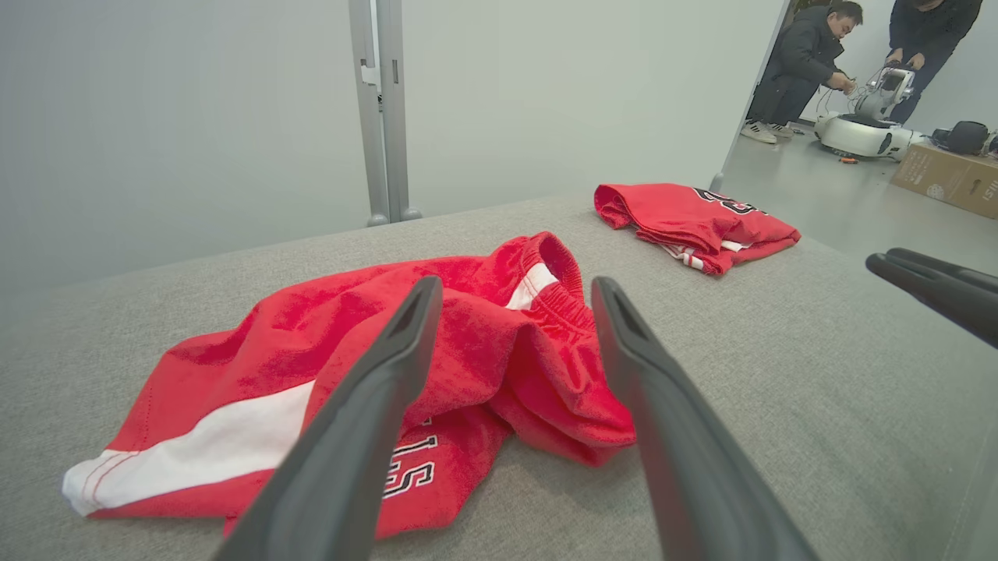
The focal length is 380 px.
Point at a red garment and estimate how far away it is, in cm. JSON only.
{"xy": [715, 232], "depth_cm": 38.5}
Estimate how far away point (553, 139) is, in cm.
85.1
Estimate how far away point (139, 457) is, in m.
0.17
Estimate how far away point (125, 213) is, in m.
0.51
